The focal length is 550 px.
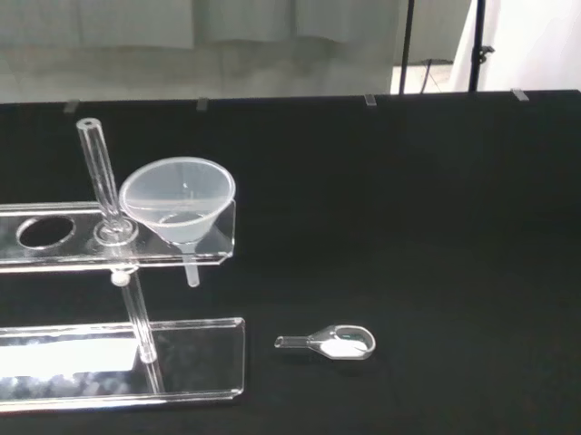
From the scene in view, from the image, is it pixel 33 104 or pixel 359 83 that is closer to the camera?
pixel 33 104

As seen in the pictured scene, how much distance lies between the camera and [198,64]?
1381mm

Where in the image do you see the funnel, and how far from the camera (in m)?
[178, 199], 0.478 m

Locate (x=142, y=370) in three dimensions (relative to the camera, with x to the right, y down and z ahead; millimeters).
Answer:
(-155, 157, 574)

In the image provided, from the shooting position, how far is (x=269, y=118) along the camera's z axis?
988mm

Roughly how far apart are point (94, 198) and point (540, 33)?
1.024m

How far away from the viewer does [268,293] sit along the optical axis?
661mm

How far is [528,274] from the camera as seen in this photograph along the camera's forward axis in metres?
0.692

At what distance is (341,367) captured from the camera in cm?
58.1

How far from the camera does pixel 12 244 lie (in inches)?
17.95

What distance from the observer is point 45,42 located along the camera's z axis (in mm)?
1330

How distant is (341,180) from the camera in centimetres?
84.2

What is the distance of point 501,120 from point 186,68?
2.545ft

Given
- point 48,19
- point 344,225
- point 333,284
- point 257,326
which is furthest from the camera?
point 48,19

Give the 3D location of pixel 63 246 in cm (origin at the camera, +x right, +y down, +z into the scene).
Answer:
(-18.7, 2.3, 45.4)

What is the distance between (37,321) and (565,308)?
601 mm

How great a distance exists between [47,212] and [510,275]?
0.529 m

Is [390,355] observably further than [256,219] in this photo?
No

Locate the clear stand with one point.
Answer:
(54,246)
